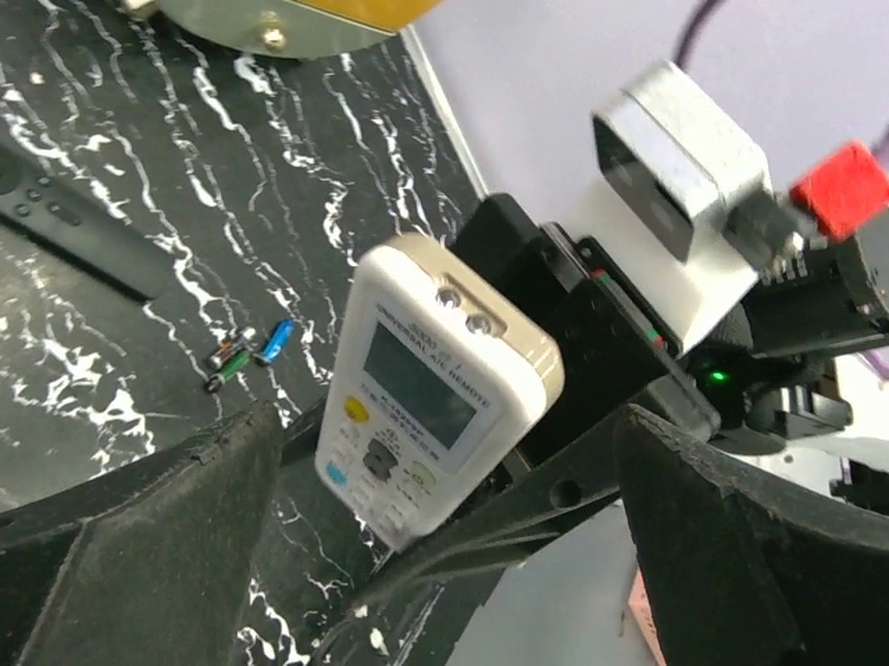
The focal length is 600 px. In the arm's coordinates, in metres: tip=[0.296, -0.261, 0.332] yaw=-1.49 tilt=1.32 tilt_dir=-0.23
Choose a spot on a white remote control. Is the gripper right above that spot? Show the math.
White remote control: pixel (446, 385)
Spot straight below the gripper: (432, 411)
Gap right in the image: about -0.008 m (measured in the arm's xy plane; from this camera angle, the point appears right of the landing spot)
Gap up in the image: about 0.005 m
Image right, in the arm's axes = (cos(yaw), sin(yaw)) = (cos(-1.49), sin(-1.49)) = (0.081, -0.997)
Image up, in the arm's axes = (-sin(yaw), cos(yaw)) = (0.997, 0.081)
Move = gap right * image right + gap up * image up = -0.008 * (0.081, -0.997) + 0.005 * (0.997, 0.081) = (0.004, 0.008) m
Goal = tip + move = (0.296, -0.261) + (0.004, 0.008) = (0.300, -0.253) m
Distance to move = sqrt(0.004^2 + 0.008^2) = 0.009 m
Lined up (within 0.02 m)? 0.009 < 0.02, so yes
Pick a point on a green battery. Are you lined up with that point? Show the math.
Green battery: pixel (242, 357)
Spot straight below the gripper: (432, 411)
Gap right in the image: about 0.125 m (measured in the arm's xy plane; from this camera angle, the point appears left of the landing spot)
Gap up in the image: about 0.092 m
Image right, in the arm's axes = (cos(yaw), sin(yaw)) = (cos(-1.49), sin(-1.49)) = (0.081, -0.997)
Image up, in the arm's axes = (-sin(yaw), cos(yaw)) = (0.997, 0.081)
Move = gap right * image right + gap up * image up = 0.125 * (0.081, -0.997) + 0.092 * (0.997, 0.081) = (0.102, -0.117) m
Goal = tip + move = (0.296, -0.261) + (0.102, -0.117) = (0.398, -0.378) m
Distance to move = sqrt(0.102^2 + (-0.117)^2) = 0.155 m
Lined up (within 0.02 m)? 0.155 >= 0.02, so no
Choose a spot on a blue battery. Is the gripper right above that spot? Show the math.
Blue battery: pixel (282, 332)
Spot straight below the gripper: (432, 411)
Gap right in the image: about 0.156 m (measured in the arm's xy plane; from this camera angle, the point appears left of the landing spot)
Gap up in the image: about 0.119 m
Image right, in the arm's axes = (cos(yaw), sin(yaw)) = (cos(-1.49), sin(-1.49)) = (0.081, -0.997)
Image up, in the arm's axes = (-sin(yaw), cos(yaw)) = (0.997, 0.081)
Move = gap right * image right + gap up * image up = 0.156 * (0.081, -0.997) + 0.119 * (0.997, 0.081) = (0.131, -0.146) m
Goal = tip + move = (0.296, -0.261) + (0.131, -0.146) = (0.427, -0.407) m
Distance to move = sqrt(0.131^2 + (-0.146)^2) = 0.196 m
Lined up (within 0.02 m)? 0.196 >= 0.02, so no
